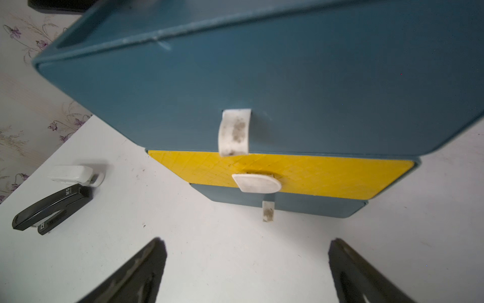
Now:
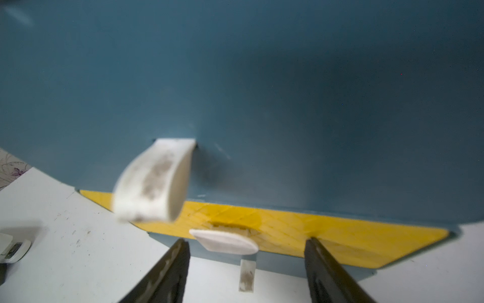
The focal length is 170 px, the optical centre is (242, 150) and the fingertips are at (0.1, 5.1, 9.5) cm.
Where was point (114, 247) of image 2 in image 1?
[164, 183]
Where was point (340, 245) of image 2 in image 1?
[341, 181]
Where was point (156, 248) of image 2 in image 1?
[196, 190]
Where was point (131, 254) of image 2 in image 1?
[178, 190]
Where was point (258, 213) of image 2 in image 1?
[282, 160]
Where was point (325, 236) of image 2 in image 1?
[331, 175]
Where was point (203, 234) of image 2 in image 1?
[242, 177]
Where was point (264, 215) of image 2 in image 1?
[286, 161]
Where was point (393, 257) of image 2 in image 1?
[379, 188]
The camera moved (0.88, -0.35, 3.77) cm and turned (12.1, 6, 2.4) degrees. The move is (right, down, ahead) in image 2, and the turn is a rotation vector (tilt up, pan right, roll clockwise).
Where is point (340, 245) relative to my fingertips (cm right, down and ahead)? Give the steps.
In image 1: (341, 181)
Lens distortion: small, but non-square pixels can throw off triangulation
Depth by eye: about 9.4 cm
Right of the camera: about 5.5 cm
Down from the camera: about 4.9 cm
From the fingertips = (right, down, depth) - fingertips = (5.5, 4.9, 9.4) - (0.1, 5.1, 9.5) = (5.4, -0.2, -0.1) cm
Between the fingers? no
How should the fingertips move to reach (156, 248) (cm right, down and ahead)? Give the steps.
In image 1: (196, 190)
Lens distortion: small, but non-square pixels can throw off triangulation
Depth by eye: about 21.5 cm
Right of the camera: about -10.9 cm
Down from the camera: about 11.6 cm
From the fingertips = (right, down, depth) - fingertips = (-10.9, 11.6, 21.5) - (0.1, 5.1, 9.5) = (-11.0, 6.5, 12.0) cm
Between the fingers? no
